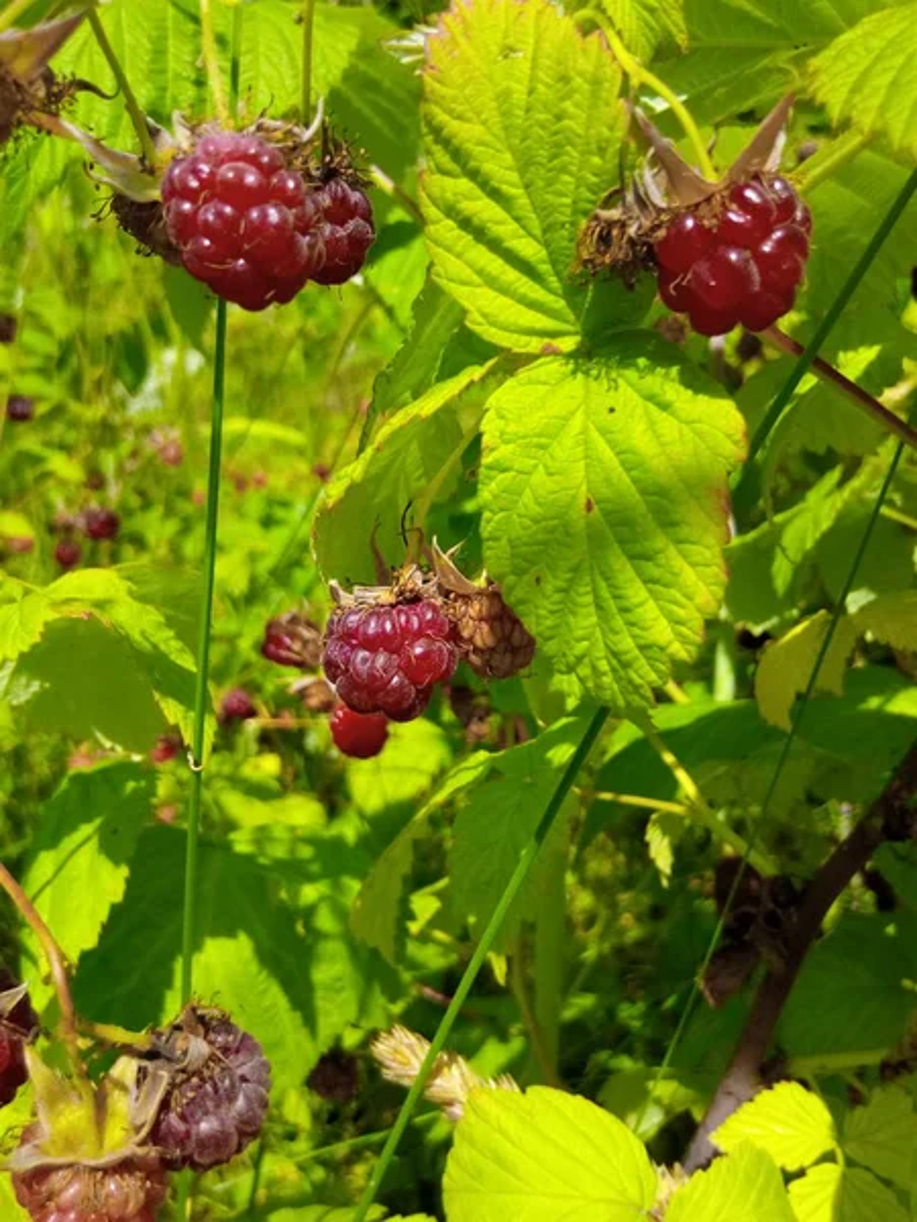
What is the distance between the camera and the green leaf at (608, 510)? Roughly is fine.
around 22 cm
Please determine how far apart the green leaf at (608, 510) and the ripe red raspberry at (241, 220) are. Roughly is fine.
around 5 cm
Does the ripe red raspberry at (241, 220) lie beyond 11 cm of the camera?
yes
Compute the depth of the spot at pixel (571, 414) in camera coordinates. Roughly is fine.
around 22 cm
